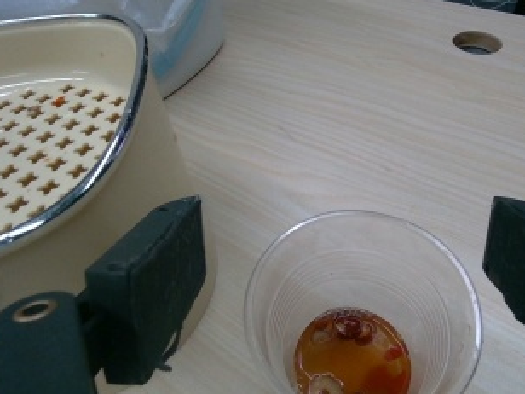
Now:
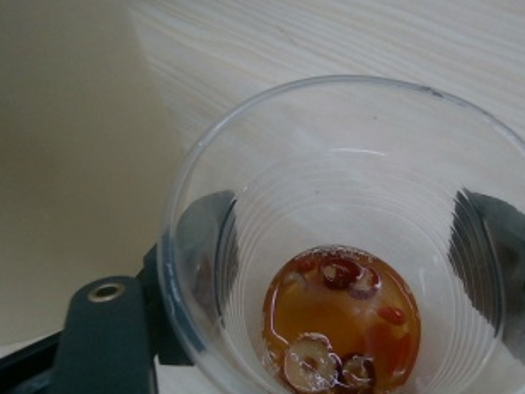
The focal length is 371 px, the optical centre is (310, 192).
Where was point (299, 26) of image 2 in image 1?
[295, 124]
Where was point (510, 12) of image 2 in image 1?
[462, 100]
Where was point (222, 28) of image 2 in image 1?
[234, 130]
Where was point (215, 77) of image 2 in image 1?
[233, 172]
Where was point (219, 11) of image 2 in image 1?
[230, 116]
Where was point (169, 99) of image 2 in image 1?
[198, 193]
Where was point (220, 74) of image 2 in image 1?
[237, 169]
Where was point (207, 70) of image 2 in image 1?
[226, 167]
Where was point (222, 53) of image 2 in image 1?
[236, 152]
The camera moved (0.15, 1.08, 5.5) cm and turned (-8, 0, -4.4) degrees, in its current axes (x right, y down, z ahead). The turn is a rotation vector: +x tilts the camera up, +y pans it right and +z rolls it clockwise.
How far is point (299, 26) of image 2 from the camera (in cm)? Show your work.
Same point in image 1: (295, 124)
Lens distortion: small
Without the rotation = (295, 124) rotated by (8, 0, 4.4) degrees = (302, 68)
Disparity in y = 68 - 26 = 42 px
Pixels from centre = 68 - 192 = -124 px
Depth = (focal length · move down - pixels from centre · move ahead) / disparity = (371 · 1.08 - (-124) · 5.5) / 42 = (400.68 - (-682)) / 42 = 1082.68 / 42 = 25.8 cm
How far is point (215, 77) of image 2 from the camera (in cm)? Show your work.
Same point in image 1: (233, 172)
Lens distortion: small
Without the rotation = (233, 172) rotated by (8, 0, 4.4) degrees = (235, 113)
Disparity in y = 113 - 77 = 36 px
Pixels from centre = 113 - 192 = -79 px
Depth = (focal length · move down - pixels from centre · move ahead) / disparity = (371 · 1.08 - (-79) · 5.5) / 36 = (400.68 - (-434.5)) / 36 = 835.18 / 36 = 23.2 cm
